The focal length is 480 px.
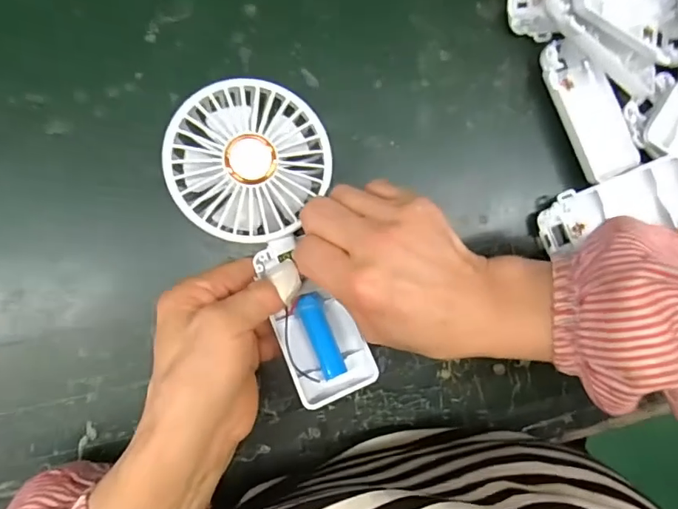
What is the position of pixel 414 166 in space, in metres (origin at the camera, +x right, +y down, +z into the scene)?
(0.050, -0.057, 0.311)

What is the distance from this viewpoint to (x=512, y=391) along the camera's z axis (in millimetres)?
319

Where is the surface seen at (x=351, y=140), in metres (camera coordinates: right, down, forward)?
(0.009, -0.072, 0.307)

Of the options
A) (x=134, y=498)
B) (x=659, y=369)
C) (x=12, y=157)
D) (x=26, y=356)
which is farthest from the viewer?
(x=12, y=157)

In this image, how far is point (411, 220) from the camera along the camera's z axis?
0.756ft

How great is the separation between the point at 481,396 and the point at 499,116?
186 millimetres

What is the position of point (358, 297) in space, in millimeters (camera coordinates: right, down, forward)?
(10, 19, 218)

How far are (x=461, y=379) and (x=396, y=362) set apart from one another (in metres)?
0.045

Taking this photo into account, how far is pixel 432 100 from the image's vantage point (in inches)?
12.24

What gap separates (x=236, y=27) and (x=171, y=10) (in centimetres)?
4.0

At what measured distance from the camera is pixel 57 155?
1.455 ft

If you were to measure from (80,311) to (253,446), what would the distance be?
0.439 ft

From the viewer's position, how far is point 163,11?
0.297 m

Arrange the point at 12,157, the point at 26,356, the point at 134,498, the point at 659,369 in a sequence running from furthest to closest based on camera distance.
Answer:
1. the point at 12,157
2. the point at 26,356
3. the point at 134,498
4. the point at 659,369

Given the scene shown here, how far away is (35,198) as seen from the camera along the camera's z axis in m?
0.441

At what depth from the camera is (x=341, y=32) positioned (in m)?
0.303

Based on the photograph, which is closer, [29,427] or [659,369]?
[659,369]

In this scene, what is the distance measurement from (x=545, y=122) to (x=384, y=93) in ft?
0.366

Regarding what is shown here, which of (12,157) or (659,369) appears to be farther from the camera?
(12,157)

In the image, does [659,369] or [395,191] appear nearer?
[659,369]

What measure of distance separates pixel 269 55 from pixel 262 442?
242 mm

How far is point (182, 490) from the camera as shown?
0.776 feet

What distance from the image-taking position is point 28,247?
0.444 metres
